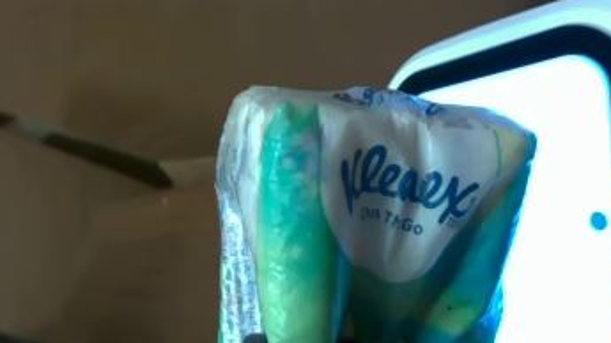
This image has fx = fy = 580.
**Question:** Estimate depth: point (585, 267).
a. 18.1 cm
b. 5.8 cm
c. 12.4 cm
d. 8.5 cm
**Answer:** c. 12.4 cm

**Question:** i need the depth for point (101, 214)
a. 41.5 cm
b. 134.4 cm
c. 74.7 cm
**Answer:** c. 74.7 cm

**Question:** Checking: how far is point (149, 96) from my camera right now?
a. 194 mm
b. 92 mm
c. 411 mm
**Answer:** c. 411 mm

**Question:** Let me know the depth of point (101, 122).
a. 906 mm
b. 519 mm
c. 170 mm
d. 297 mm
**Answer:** b. 519 mm

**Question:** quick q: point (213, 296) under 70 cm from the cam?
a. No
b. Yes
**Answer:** b. Yes

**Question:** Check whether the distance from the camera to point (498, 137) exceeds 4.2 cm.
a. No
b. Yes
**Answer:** b. Yes

